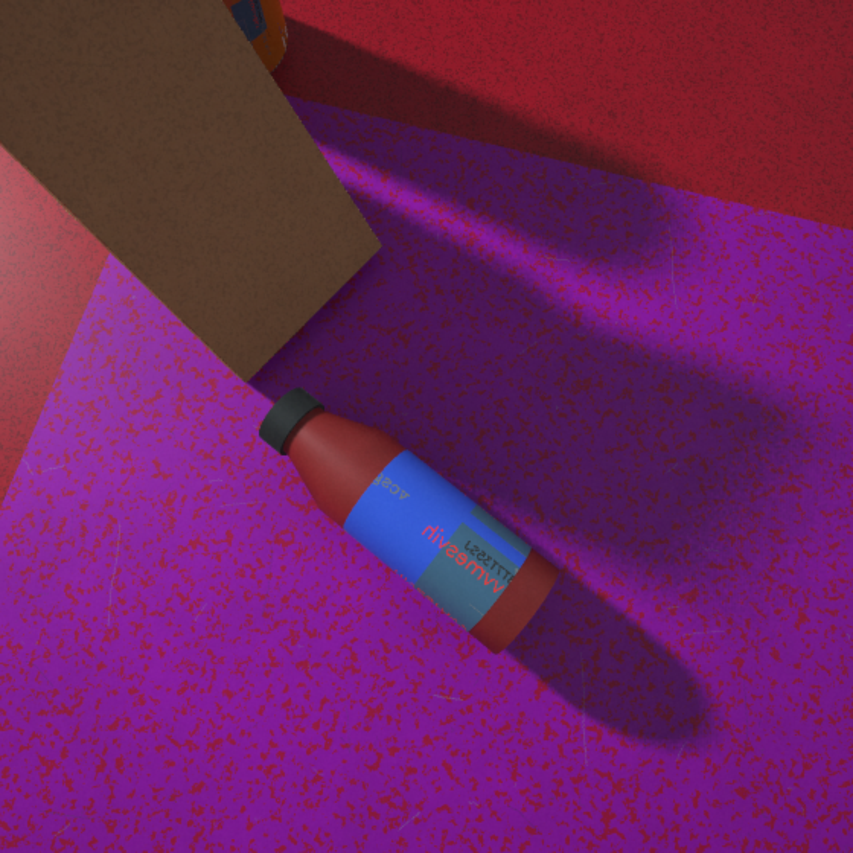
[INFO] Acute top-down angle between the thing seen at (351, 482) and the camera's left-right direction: 39 degrees
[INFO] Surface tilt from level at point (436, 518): 12 degrees
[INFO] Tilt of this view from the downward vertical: 14 degrees
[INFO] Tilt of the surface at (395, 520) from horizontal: 17 degrees
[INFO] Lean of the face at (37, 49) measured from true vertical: 38 degrees
